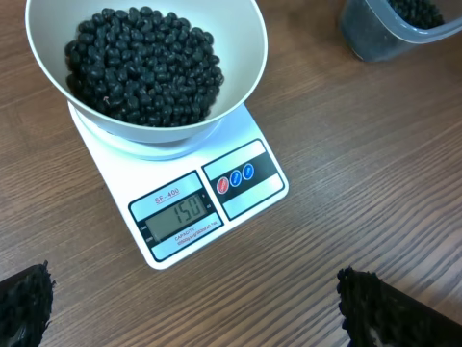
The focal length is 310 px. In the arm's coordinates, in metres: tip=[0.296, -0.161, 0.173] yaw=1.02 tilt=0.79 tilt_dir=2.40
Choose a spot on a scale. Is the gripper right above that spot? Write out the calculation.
Scale: at (193, 184)
Going straight down, the gripper lands at: (161, 277)
Error right in the image ≈ 0.023 m
Error up in the image ≈ 0.079 m
Image right, in the arm's axes = (cos(yaw), sin(yaw)) = (cos(1.02), sin(1.02)) = (0.523, 0.852)
Image up, in the arm's axes = (-sin(yaw), cos(yaw)) = (-0.852, 0.523)
Move = error right · image right + error up · image up = 0.023 · (0.523, 0.852) + 0.079 · (-0.852, 0.523) = (-0.055, 0.061) m
New position = tip + move = (0.296, -0.161) + (-0.055, 0.061) = (0.241, -0.100) m
Distance to move = √((-0.055)² + 0.061²) = 0.082 m
Lined up (within 0.02 m)? 0.082 ≥ 0.02, so no
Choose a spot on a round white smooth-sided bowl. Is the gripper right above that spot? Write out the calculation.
Round white smooth-sided bowl: at (229, 18)
Going straight down, the gripper lands at: (161, 277)
Error right in the image ≈ 0.042 m
Error up in the image ≈ 0.214 m
Image right, in the arm's axes = (cos(yaw), sin(yaw)) = (cos(1.02), sin(1.02)) = (0.523, 0.852)
Image up, in the arm's axes = (-sin(yaw), cos(yaw)) = (-0.852, 0.523)
Move = error right · image right + error up · image up = 0.042 · (0.523, 0.852) + 0.214 · (-0.852, 0.523) = (-0.160, 0.148) m
New position = tip + move = (0.296, -0.161) + (-0.160, 0.148) = (0.136, -0.013) m
Distance to move = √((-0.160)² + 0.148²) = 0.218 m
Lined up (within 0.02 m)? 0.218 ≥ 0.02, so no
